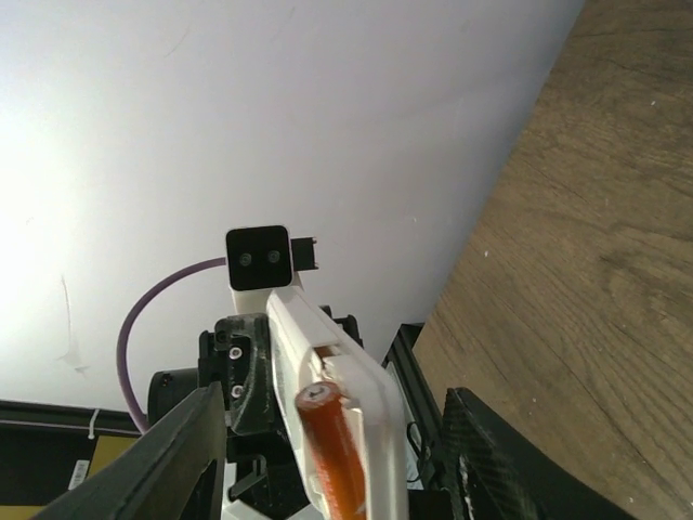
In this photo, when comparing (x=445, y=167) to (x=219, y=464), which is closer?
(x=219, y=464)

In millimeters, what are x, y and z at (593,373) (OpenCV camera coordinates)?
(212, 96, 356)

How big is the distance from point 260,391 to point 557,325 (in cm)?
31.6

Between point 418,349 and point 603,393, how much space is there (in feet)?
1.06

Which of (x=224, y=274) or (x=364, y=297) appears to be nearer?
(x=224, y=274)

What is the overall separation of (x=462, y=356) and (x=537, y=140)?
0.28 meters

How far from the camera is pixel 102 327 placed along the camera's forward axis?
0.64 metres

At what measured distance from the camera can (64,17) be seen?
44.5 centimetres

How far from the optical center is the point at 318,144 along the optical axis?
55.3 cm

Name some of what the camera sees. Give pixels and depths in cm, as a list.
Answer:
- orange-red battery (334, 449): 9.1 cm

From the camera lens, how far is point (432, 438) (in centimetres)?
54.9

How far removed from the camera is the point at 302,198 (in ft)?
1.92

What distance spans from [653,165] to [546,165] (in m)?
0.13

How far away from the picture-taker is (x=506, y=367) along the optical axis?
457mm

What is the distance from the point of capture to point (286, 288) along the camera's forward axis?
20.6 cm

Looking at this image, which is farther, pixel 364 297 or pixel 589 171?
pixel 364 297

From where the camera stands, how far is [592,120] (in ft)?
1.36

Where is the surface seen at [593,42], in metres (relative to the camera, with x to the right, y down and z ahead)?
(0.259, -0.225, 0.434)
